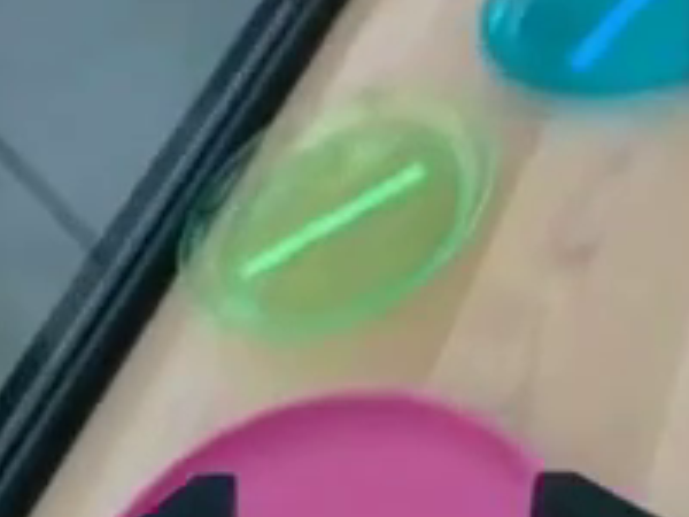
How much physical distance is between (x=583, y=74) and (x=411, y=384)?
0.177m

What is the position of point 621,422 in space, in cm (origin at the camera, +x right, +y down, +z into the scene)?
(9.6, 5.8, 39.3)

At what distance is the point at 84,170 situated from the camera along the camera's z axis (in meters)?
2.474

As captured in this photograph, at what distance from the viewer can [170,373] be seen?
0.504 m

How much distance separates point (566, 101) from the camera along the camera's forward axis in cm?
52.2

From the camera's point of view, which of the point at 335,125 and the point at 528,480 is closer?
the point at 528,480

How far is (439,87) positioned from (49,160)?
2133 mm

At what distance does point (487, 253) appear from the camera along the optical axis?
477 millimetres

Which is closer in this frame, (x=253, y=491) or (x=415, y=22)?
(x=253, y=491)

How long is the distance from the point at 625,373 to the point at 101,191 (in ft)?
6.863

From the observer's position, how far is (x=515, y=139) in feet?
1.704

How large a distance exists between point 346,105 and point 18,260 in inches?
74.46

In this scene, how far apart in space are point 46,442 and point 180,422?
0.216 feet

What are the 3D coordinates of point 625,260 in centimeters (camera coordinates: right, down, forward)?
(10.8, 0.1, 44.3)

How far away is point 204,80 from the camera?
253.8 centimetres

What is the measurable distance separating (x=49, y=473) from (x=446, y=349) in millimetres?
187

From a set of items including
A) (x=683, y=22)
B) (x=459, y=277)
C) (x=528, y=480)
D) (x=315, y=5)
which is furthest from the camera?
(x=315, y=5)

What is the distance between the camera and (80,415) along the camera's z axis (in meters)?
0.507

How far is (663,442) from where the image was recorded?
38.0cm

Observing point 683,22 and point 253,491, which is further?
point 683,22

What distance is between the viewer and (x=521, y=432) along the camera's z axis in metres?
0.406

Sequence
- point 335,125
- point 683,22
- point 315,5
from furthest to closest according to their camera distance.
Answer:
point 315,5, point 335,125, point 683,22

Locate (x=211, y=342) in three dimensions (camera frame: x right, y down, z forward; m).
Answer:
(-0.061, 0.039, 0.507)
